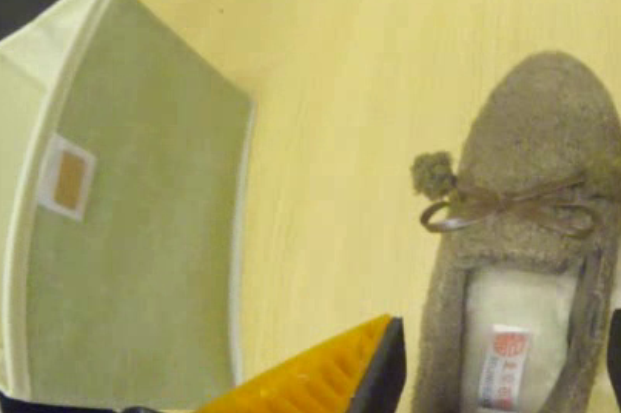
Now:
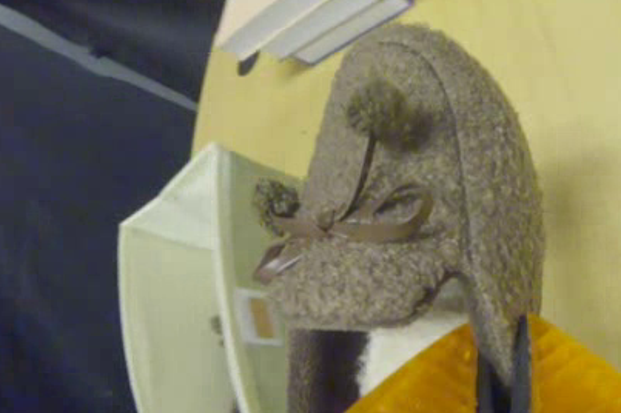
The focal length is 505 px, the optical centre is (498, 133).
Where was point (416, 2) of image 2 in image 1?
out of view
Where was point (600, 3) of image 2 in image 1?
out of view
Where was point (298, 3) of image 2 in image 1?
out of view
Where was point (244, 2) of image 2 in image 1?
out of view
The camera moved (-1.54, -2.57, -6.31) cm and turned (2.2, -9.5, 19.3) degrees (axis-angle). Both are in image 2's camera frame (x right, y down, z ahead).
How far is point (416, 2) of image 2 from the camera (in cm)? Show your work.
In image 1: out of view, so can't triangulate
Depth ~ 55.7 cm
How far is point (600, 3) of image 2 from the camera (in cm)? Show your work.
In image 1: out of view, so can't triangulate
Depth ~ 42.5 cm
